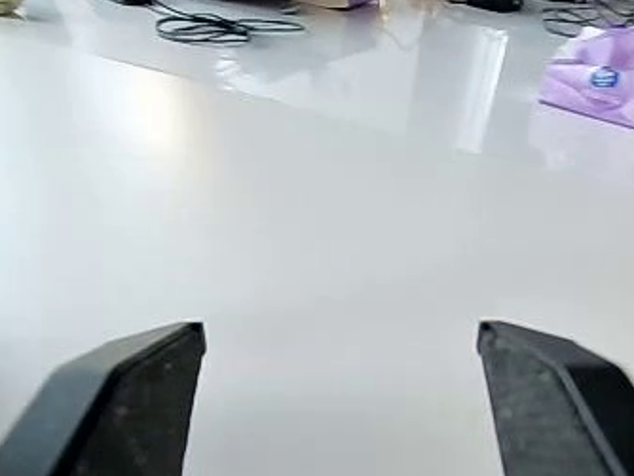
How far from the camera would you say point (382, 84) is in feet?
1.849

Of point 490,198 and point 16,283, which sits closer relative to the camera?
point 16,283

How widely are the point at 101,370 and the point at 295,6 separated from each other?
842 mm

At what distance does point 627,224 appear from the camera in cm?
34.4

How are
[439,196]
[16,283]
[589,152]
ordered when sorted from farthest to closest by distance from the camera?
[589,152] → [439,196] → [16,283]

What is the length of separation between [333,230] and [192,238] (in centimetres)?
7.5

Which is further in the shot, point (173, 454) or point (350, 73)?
point (350, 73)

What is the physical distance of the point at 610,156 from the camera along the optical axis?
442 millimetres

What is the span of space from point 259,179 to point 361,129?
12.0 centimetres

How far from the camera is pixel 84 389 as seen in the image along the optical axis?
71 mm

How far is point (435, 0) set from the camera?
992 millimetres

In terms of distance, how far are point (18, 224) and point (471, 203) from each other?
0.252m

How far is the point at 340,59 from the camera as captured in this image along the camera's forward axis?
0.627 meters

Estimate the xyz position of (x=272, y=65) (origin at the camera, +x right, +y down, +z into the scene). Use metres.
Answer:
(-0.042, -0.165, 0.585)

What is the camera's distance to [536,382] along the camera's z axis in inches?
2.98

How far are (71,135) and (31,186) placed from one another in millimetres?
75

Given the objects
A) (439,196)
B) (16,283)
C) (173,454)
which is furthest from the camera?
(439,196)

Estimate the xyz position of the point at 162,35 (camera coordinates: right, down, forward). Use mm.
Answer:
(-159, -209, 646)

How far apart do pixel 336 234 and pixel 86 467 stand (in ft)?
0.847

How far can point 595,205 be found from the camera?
366 mm

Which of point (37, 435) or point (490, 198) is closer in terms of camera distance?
point (37, 435)

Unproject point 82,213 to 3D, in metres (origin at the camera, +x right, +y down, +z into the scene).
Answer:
(-0.123, -0.012, 0.320)

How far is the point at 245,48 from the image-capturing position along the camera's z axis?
0.633 m
